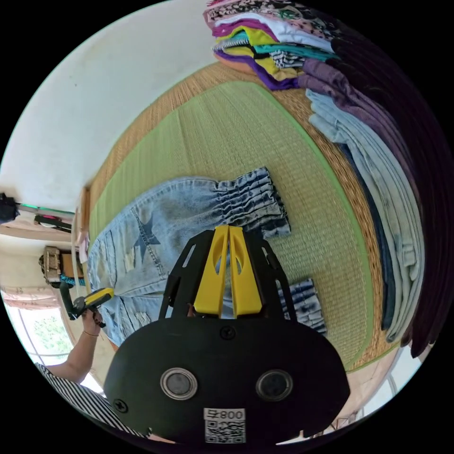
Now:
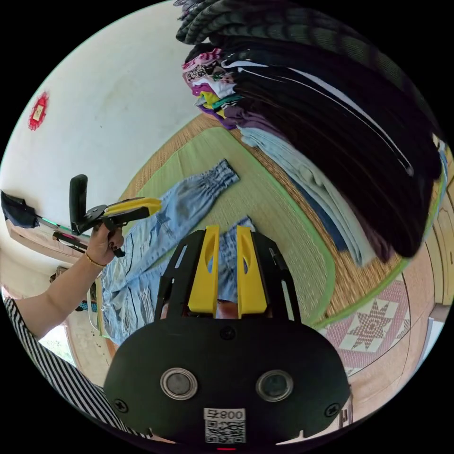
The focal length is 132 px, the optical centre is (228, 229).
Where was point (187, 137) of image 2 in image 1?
[194, 90]
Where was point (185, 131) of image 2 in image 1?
[191, 81]
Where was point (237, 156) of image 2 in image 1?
[295, 145]
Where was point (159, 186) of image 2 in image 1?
[147, 162]
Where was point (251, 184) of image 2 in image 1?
[322, 215]
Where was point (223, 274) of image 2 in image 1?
hidden
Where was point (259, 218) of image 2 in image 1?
[325, 281]
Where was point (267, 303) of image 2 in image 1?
on the gripper
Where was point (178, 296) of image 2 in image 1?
on the gripper
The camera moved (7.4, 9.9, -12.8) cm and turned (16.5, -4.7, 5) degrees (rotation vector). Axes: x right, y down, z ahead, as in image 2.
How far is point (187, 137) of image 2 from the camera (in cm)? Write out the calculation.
Match in image 1: (194, 90)
Lens distortion: too large to triangulate
Depth ≈ 47.5 cm
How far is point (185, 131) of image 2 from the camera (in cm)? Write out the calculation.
Match in image 1: (191, 81)
Lens distortion: too large to triangulate
Depth ≈ 51.1 cm
